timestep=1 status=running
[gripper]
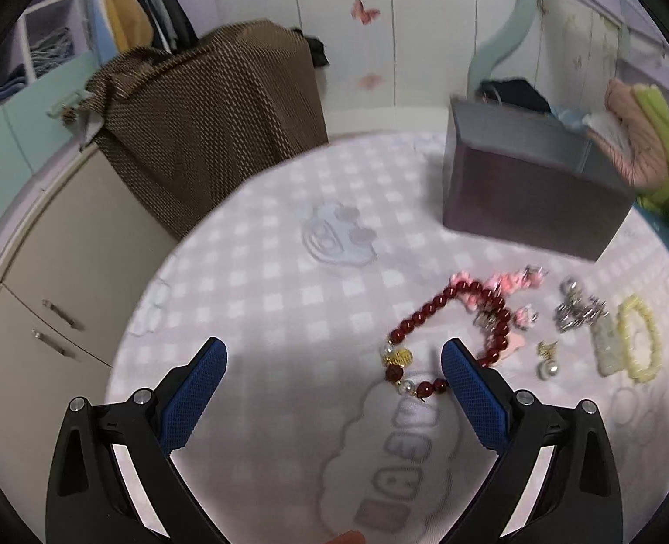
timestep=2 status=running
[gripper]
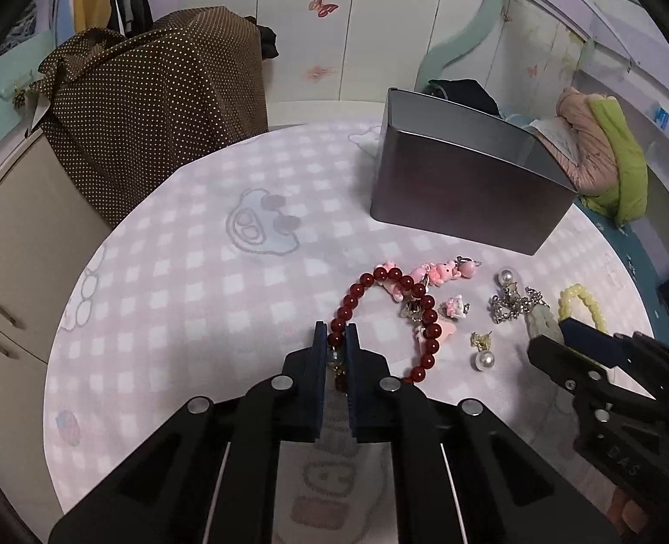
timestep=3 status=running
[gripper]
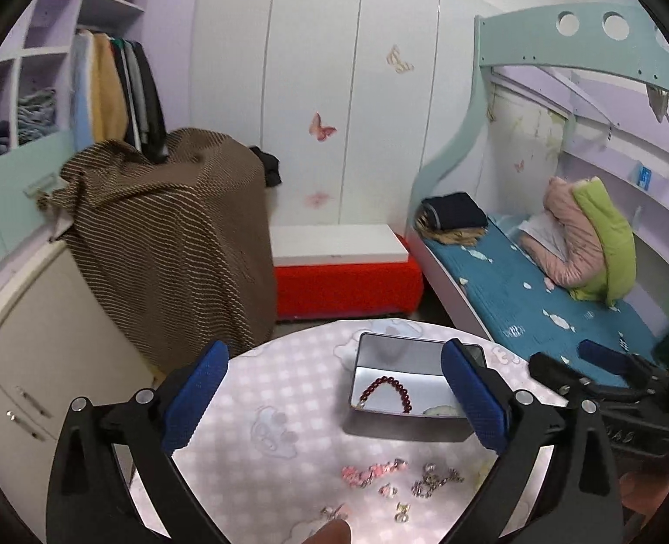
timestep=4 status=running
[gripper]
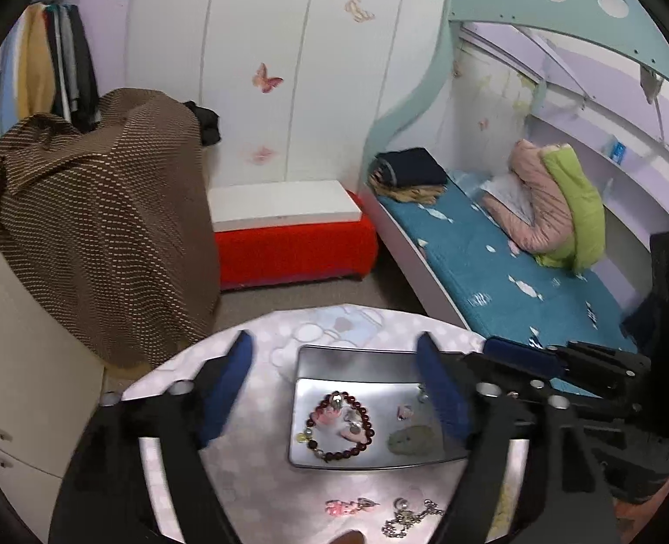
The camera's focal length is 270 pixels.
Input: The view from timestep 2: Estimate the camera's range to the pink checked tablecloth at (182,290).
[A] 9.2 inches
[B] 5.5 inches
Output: [B]
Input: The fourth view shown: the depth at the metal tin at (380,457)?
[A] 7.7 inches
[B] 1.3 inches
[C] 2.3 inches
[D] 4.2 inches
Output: [A]
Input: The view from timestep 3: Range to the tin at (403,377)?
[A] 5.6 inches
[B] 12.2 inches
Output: [B]
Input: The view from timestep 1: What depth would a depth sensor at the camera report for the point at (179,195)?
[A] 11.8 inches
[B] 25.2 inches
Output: [B]
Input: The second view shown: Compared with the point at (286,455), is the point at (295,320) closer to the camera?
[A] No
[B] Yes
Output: [A]
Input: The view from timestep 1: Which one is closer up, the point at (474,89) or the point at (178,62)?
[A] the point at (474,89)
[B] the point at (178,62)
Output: [B]
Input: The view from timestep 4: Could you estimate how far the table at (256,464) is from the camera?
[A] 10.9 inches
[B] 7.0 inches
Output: [B]
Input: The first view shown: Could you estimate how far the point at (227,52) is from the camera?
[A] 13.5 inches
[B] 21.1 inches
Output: [A]
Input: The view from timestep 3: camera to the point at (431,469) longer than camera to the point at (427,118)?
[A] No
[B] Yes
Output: [A]
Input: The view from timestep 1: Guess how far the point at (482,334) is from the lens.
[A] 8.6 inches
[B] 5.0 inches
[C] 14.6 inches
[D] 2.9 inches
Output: [B]
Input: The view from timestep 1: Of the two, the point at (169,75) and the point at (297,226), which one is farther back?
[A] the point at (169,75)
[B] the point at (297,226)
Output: [A]
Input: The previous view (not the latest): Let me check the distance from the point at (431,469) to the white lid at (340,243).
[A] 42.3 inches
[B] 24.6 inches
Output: [A]
